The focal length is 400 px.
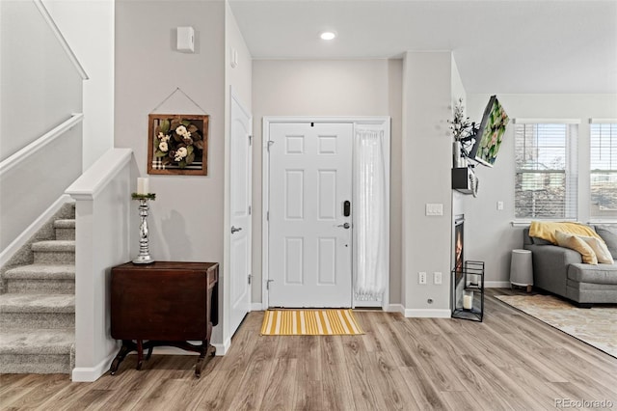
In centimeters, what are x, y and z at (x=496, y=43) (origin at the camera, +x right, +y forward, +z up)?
(182, 390, 156)

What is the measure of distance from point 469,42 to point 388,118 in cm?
102

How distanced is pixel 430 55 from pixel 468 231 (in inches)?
101

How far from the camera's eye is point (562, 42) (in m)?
3.88

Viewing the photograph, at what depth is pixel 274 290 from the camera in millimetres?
4387

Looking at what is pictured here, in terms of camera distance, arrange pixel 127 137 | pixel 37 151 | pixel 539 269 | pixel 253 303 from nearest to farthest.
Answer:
1. pixel 127 137
2. pixel 37 151
3. pixel 253 303
4. pixel 539 269

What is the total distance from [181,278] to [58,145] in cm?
228

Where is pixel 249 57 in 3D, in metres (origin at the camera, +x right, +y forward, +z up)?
(-0.61, 4.17, 1.53)

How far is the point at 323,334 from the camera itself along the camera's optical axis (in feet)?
11.7

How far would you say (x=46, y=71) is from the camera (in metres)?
3.80

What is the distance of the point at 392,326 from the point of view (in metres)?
3.78

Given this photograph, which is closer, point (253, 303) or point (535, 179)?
point (253, 303)

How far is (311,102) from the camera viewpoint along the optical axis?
4.34 meters

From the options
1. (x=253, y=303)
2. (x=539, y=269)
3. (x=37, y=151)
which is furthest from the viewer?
(x=539, y=269)

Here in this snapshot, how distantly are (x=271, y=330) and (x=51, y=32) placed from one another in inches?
138

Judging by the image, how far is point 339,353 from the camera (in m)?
3.09

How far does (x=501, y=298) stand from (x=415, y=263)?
155 cm

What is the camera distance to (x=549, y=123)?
5598 mm

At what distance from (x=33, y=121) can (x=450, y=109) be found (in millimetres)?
3966

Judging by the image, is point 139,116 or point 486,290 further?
point 486,290

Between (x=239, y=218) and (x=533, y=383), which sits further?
(x=239, y=218)

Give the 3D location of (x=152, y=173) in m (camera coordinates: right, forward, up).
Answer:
(-1.19, 3.07, 0.25)

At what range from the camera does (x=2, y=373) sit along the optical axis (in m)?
2.63
